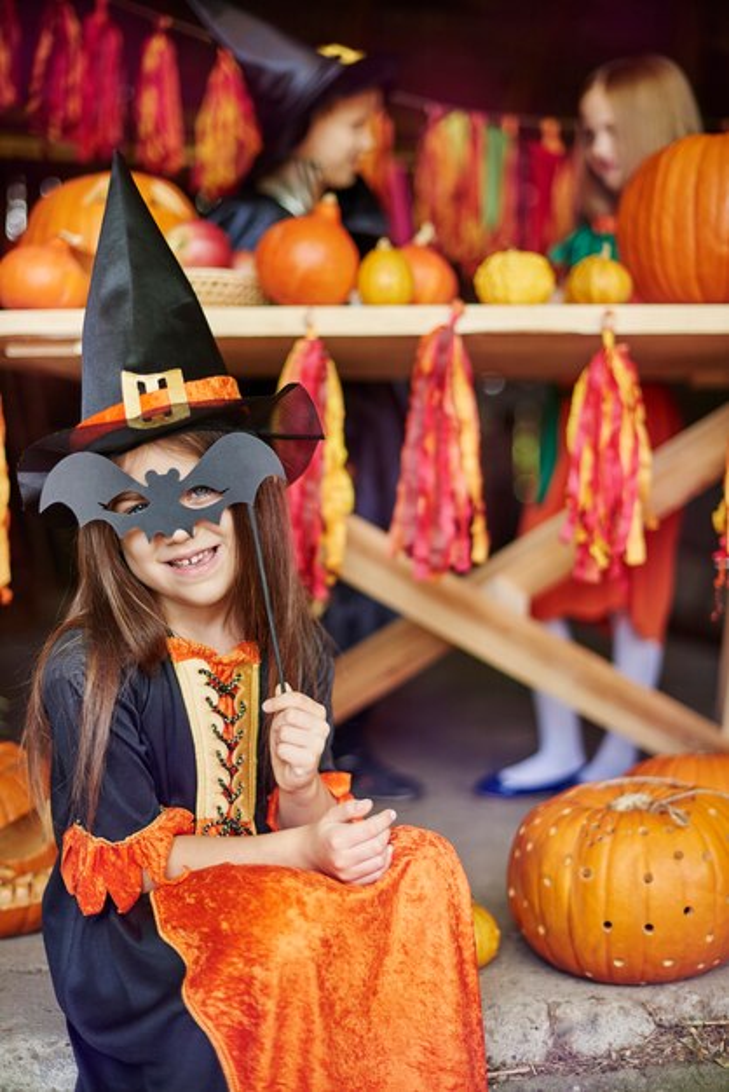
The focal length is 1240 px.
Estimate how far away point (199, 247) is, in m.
2.639
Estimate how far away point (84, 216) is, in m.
2.797
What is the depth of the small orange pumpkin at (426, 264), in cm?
263.7
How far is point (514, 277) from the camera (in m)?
2.551
